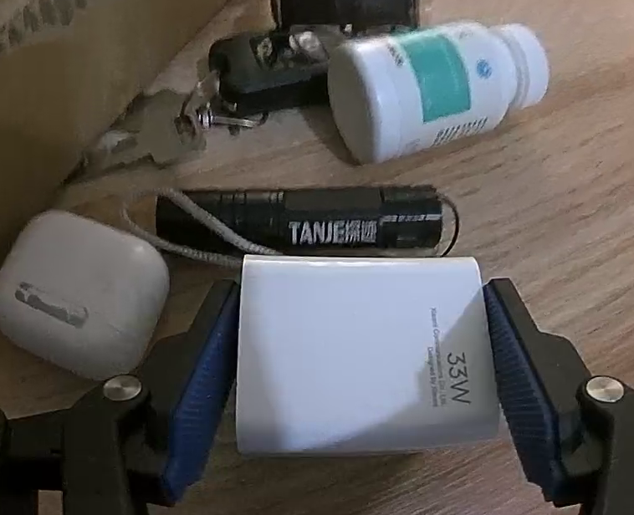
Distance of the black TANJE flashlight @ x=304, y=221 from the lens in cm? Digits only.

15.1

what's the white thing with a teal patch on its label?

a small plastic bottle

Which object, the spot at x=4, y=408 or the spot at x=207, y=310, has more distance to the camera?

spot at x=4, y=408

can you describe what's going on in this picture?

a gripper with dark blue pads is closed around a white block marked 33W above a wood-grain surface. behind it are a black TANJE flashlight with a cord, a white bottle, and some keys with a black fob. a rounded white case sits on the left, and something brown like cardboard fills the top left corner.

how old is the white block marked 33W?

can't tell from the photo

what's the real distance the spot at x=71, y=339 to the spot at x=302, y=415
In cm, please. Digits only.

6.6

